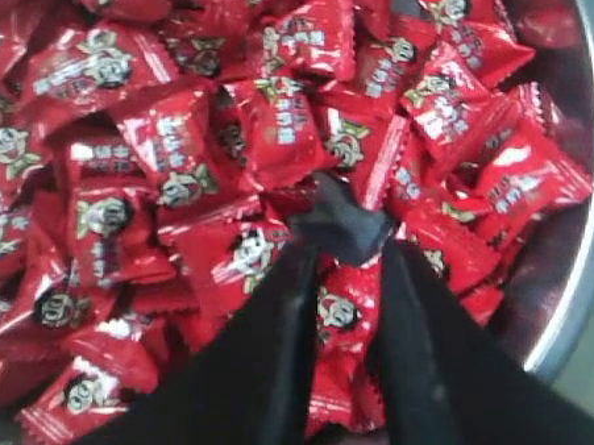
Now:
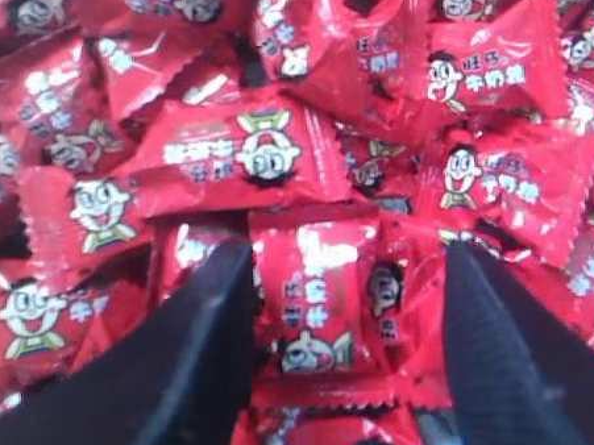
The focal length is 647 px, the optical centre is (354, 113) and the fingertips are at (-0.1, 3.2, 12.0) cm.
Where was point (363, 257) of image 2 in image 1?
[198, 111]
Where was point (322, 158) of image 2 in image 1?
[150, 57]
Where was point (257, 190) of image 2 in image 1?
[109, 91]
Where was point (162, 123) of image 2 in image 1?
[29, 70]
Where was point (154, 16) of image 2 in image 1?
out of view
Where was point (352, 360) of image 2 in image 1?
[214, 182]
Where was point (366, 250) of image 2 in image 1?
[200, 106]
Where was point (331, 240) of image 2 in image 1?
[171, 107]
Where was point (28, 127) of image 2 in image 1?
out of view
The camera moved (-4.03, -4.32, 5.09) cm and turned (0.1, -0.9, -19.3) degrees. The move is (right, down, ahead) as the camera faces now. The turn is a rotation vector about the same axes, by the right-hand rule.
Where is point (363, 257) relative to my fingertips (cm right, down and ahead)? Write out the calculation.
Same point in image 1: (198, 111)
Lens distortion: small
Without the rotation = (198, 111) rotated by (-0.1, 0.9, 19.3) degrees = (218, 63)
Parallax in y = 63 − 257 = -194 px
Pixels from centre = 63 − 113 = -50 px
Depth = (focal length × move down − pixels from centre × move ahead) ÷ parallax = (647 × (-4.32) − (-50) × 5.09) ÷ (-194) = (-2795.04 − (-254.5)) ÷ (-194) = -2540.54 ÷ (-194) = 13.1 cm
Right of the camera = (x − centre x) × depth ÷ focal length = (363 − 354) × 13.1 ÷ 647 = 0.2 cm
Down from the camera = (y − centre y) × depth ÷ focal length = (257 − 113) × 13.1 ÷ 647 = 2.9 cm
From the fingertips = (right, down, depth) − fingertips = (0.2, 2.9, 13.1) − (-0.1, 3.2, 12.0) = (0.3, -0.3, 1.1) cm
Between the fingers? maybe
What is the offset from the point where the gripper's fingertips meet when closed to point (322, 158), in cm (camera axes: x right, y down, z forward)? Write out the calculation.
Same point in image 1: (150, 57)
Lens distortion: small
Without the rotation = (150, 57) rotated by (-0.1, 0.9, 19.3) degrees = (191, -4)
Parallax in y = -4 − 158 = -162 px
Pixels from centre = -4 − 113 = -117 px
Depth = (focal length × move down − pixels from centre × move ahead) ÷ parallax = (647 × (-4.32) − (-117) × 5.09) ÷ (-162) = (-2795.04 − (-595.53)) ÷ (-162) = -2199.51 ÷ (-162) = 13.6 cm
Right of the camera = (x − centre x) × depth ÷ focal length = (322 − 354) × 13.6 ÷ 647 = -0.7 cm
Down from the camera = (y − centre y) × depth ÷ focal length = (158 − 113) × 13.6 ÷ 647 = 0.9 cm
From the fingertips = (right, down, depth) − fingertips = (-0.7, 0.9, 13.6) − (-0.1, 3.2, 12.0) = (-0.6, -2.3, 1.6) cm
Between the fingers? no
